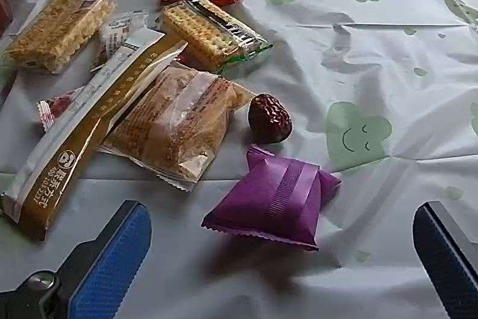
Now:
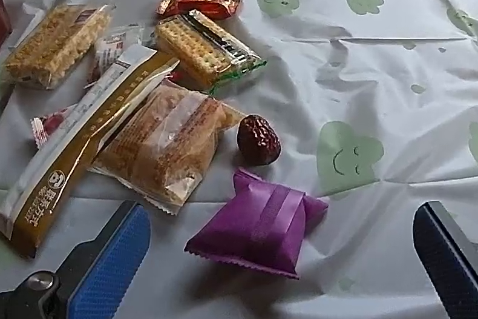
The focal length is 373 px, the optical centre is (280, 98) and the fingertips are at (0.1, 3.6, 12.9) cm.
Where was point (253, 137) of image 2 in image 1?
[265, 114]
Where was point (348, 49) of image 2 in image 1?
[351, 34]
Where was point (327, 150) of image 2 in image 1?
[336, 128]
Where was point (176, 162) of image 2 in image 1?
[189, 140]
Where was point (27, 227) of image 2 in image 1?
[36, 208]
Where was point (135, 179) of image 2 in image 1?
[146, 158]
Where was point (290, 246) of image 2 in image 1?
[308, 218]
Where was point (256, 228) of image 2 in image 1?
[274, 200]
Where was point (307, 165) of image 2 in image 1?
[317, 143]
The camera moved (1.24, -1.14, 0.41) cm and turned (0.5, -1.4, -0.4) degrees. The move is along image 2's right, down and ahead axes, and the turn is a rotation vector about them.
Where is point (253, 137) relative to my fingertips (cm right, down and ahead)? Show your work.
Match in image 1: (265, 114)
Lens distortion: small
Corrected for the turn = (265, 114) rotated by (-0.5, 1.4, 0.4) degrees = (274, 117)
Disparity in x = 274 - 253 = 21 px
Pixels from centre = 274 - 280 = -6 px
Depth = (focal length * move right - pixels from centre * move ahead) / disparity = (373 * 1.24 - (-6) * 0.41) / 21 = (462.52 - (-2.46)) / 21 = 464.98 / 21 = 22.1 cm
Right of the camera = (x - centre x) * depth / focal length = (253 - 280) * 22.1 / 373 = -1.6 cm
Down from the camera = (y - centre y) * depth / focal length = (137 - 98) * 22.1 / 373 = 2.3 cm
Offset = (right, down, depth) - fingertips = (-1.6, 2.3, 22.1) - (0.1, 3.6, 12.9) = (-1.7, -1.3, 9.2) cm
Would closing now pinch that exact spot? no
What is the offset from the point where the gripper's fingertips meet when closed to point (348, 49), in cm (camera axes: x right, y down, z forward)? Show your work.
Match in image 1: (351, 34)
Lens distortion: small
Corrected for the turn = (351, 34) rotated by (-0.5, 1.4, 0.4) degrees = (361, 38)
Disparity in x = 361 - 348 = 13 px
Pixels from centre = 361 - 280 = 81 px
Depth = (focal length * move right - pixels from centre * move ahead) / disparity = (373 * 1.24 - 81 * 0.41) / 13 = (462.52 - 33.21) / 13 = 429.31 / 13 = 33.0 cm
Right of the camera ~ 6.2 cm
Down from the camera ~ -4.5 cm
Offset = (right, down, depth) - fingertips = (6.2, -4.5, 33.0) - (0.1, 3.6, 12.9) = (6.1, -8.1, 20.1) cm
Would closing now pinch that exact spot? no
